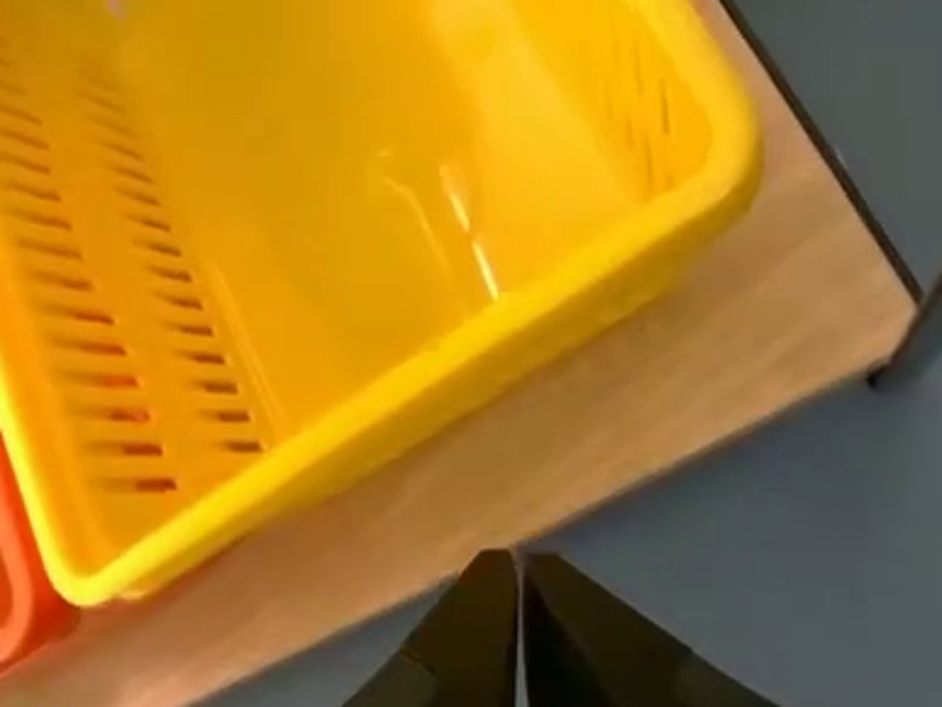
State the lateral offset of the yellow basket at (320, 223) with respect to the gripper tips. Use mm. Close to 39 mm left.
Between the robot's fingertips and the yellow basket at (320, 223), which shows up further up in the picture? In the picture, the yellow basket at (320, 223) appears further up.
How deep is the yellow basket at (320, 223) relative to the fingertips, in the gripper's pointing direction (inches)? That'd be 3.6 in.
